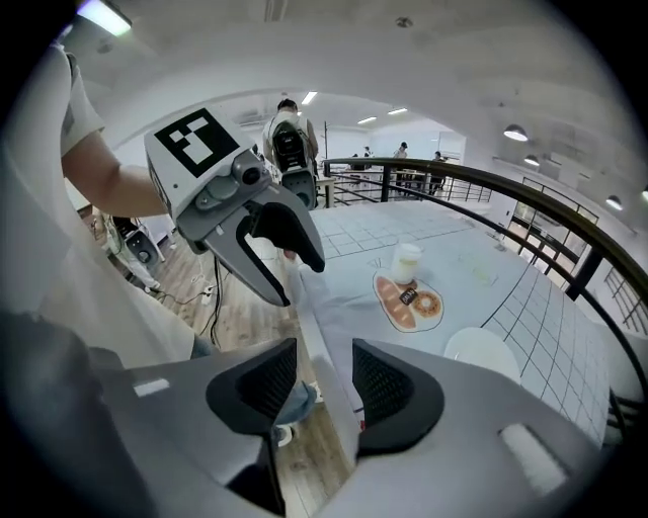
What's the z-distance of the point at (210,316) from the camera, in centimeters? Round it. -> The camera is 106 centimeters from the point at (210,316).
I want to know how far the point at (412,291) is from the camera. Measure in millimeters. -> It's roughly 271 millimeters from the lens.
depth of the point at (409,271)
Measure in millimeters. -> 269 millimeters, roughly.
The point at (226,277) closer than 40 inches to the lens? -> No.
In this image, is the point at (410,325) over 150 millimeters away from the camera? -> Yes.
